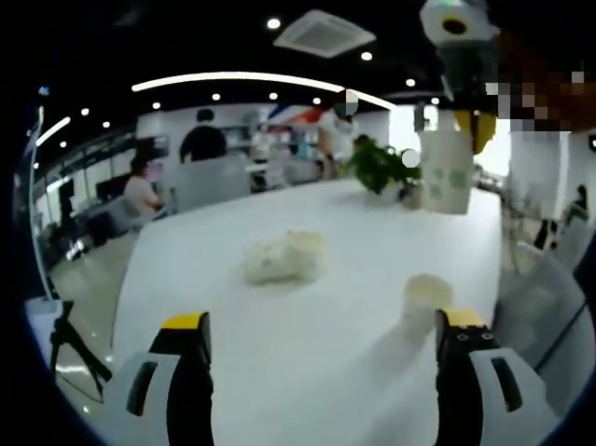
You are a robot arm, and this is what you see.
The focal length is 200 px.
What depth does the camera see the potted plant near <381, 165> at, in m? 0.737
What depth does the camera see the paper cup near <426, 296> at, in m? 0.201
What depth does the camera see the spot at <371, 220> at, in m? 0.687
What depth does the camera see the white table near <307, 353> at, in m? 0.235
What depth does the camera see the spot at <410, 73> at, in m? 2.844
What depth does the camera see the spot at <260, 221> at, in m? 0.748
